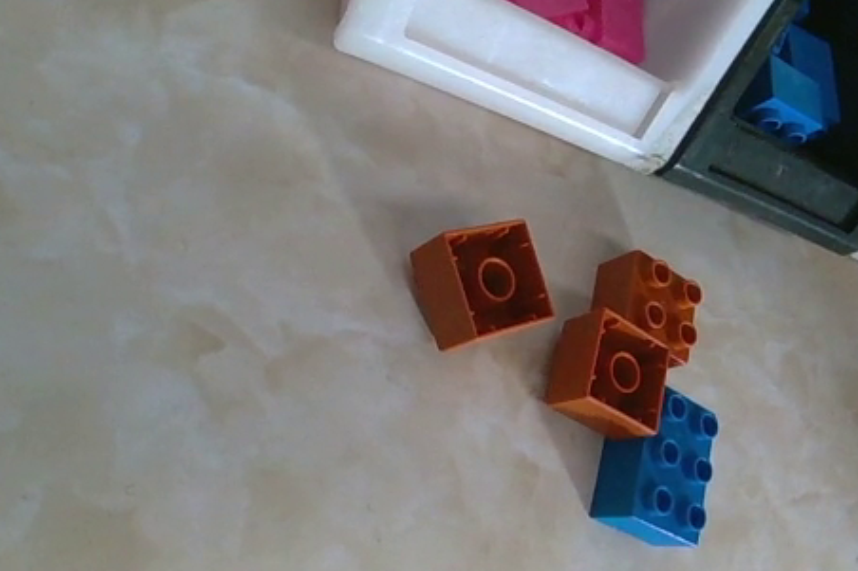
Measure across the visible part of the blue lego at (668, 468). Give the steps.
Real size ≈ 3.8 cm
Edges: (602, 454), (711, 478)
Size in the image = √((711 − 602)² + (478 − 454)²) = 112 px
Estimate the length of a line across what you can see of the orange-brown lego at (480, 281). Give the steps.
Real size ≈ 3.7 cm
Edges: (417, 299), (538, 265)
Size in the image = √((538 − 417)² + (299 − 265)²) = 126 px
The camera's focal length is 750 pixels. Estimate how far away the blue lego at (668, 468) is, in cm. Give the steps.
Distance = focal length × real size ÷ size in the image = 750 × 3.8 ÷ 112 = 25.4 cm
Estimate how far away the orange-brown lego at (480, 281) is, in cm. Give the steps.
Distance = focal length × real size ÷ size in the image = 750 × 3.7 ÷ 126 = 22.0 cm
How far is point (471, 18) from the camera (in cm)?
20.4
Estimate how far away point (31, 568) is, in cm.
16.0
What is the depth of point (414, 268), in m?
0.225
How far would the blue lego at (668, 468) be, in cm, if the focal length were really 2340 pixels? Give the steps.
Distance = focal length × real size ÷ size in the image = 2340 × 3.8 ÷ 112 = 79.4 cm
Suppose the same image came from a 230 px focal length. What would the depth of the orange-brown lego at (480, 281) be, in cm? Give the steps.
Distance = focal length × real size ÷ size in the image = 230 × 3.7 ÷ 126 = 6.8 cm
